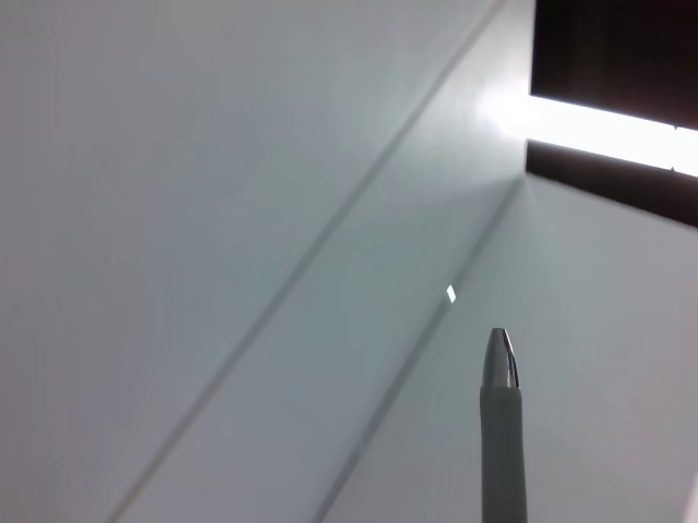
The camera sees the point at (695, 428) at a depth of 53.5 cm.
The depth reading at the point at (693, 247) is 64.4 cm.
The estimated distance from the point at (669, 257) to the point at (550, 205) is 13.5 cm.
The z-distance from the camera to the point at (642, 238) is 66.8 cm.
